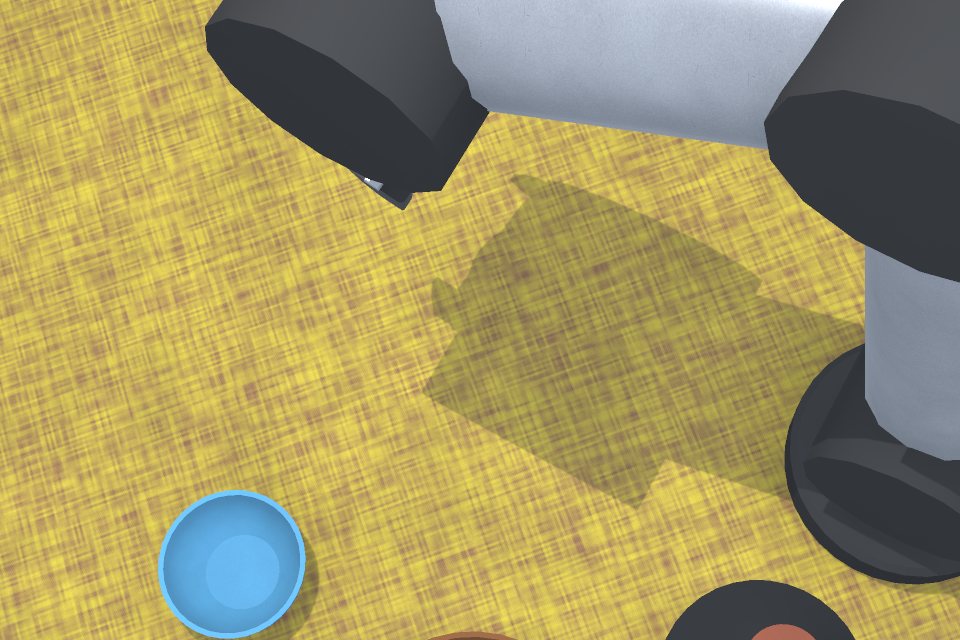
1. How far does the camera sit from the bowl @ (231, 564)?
91.3 cm.
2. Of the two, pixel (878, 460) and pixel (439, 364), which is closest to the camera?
Pixel (878, 460), it seems.
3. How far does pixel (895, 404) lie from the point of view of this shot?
Somewhere near 71.2 cm.
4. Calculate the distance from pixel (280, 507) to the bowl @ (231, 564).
5.3 cm or so.
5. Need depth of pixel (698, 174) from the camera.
Its depth is about 97.6 cm.
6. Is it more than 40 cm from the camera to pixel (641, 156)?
yes
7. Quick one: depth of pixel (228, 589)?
Depth: 90.9 cm.
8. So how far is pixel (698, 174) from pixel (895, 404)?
Approximately 30.0 cm.
